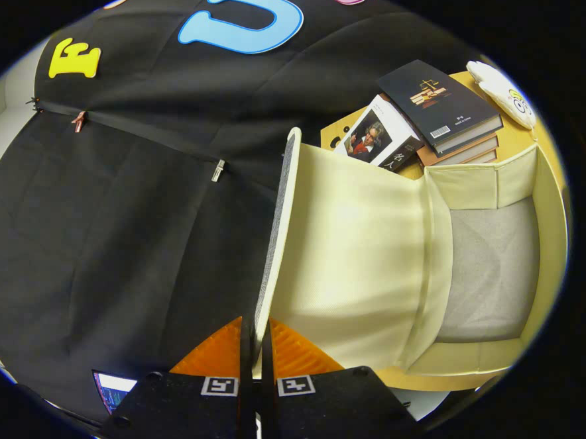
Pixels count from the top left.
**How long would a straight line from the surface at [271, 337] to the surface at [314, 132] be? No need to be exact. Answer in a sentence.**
Taking depth into account, the surface at [271, 337] and the surface at [314, 132] are 84 cm apart.

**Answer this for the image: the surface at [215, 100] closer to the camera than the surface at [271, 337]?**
no

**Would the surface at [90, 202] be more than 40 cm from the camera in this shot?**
yes

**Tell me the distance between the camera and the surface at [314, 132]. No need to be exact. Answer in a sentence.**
From where the picture was taken, the surface at [314, 132] is about 79 cm away.

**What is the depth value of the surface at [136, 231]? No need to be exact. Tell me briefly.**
The depth of the surface at [136, 231] is 61 cm.

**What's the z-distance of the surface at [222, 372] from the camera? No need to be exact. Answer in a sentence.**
Measured from the camera, the surface at [222, 372] is 7 cm away.

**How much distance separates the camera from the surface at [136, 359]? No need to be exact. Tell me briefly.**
The depth of the surface at [136, 359] is 47 cm.

